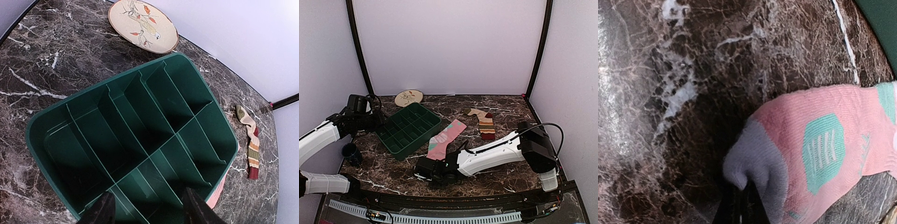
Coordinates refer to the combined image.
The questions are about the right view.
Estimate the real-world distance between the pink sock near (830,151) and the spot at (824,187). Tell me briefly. Somewhere around 24 mm.
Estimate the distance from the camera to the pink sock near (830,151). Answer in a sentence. The pink sock near (830,151) sits about 104 mm away.
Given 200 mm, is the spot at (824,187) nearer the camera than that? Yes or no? Yes
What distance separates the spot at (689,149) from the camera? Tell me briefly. Somewhere near 82 mm.
